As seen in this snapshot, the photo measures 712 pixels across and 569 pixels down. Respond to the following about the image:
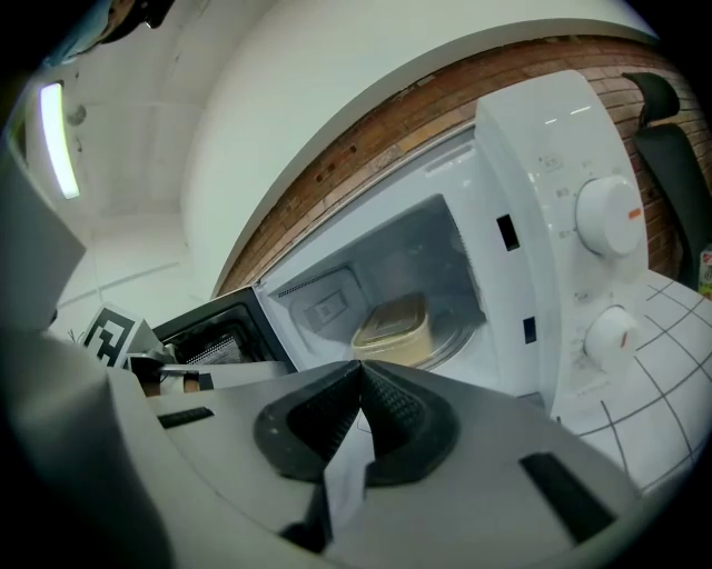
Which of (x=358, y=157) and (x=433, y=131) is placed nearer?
(x=433, y=131)

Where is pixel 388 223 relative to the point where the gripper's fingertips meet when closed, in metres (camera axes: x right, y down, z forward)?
(0.032, -0.100, 0.026)

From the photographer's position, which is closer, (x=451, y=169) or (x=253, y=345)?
(x=451, y=169)

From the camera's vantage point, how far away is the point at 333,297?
16.59 inches

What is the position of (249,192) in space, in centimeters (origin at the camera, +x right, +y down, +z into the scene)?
(-55.8, -45.2, 71.7)

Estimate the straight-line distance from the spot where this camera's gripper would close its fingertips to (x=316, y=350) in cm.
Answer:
23.7

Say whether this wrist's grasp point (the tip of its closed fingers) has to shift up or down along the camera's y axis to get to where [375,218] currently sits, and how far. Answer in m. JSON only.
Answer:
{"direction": "up", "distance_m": 0.104}

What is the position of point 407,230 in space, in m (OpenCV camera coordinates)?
(0.114, -0.116, 0.371)

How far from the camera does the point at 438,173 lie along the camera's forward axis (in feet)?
0.324

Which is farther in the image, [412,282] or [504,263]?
[412,282]

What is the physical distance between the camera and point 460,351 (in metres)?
0.183

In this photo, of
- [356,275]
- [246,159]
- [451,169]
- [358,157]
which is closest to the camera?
[451,169]

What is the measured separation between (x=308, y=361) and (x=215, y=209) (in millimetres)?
1391

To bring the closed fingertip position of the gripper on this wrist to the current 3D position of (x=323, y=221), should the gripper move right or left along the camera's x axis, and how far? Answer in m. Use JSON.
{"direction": "left", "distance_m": 0.027}

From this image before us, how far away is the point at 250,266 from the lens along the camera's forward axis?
1173 mm

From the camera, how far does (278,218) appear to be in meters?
0.853

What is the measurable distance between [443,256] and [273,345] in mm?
381

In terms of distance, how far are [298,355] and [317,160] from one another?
2.441 feet

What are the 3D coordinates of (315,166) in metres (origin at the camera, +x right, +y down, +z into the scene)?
(-0.189, -0.503, 0.641)

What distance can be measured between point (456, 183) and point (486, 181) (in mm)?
20

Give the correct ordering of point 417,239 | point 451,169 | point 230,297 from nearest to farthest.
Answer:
point 451,169 → point 230,297 → point 417,239

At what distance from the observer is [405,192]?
0.115 metres

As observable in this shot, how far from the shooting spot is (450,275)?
349 millimetres

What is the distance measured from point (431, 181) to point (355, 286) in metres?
0.380

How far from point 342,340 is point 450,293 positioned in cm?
26.6

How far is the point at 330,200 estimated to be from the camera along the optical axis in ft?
2.184

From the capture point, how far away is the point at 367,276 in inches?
18.53
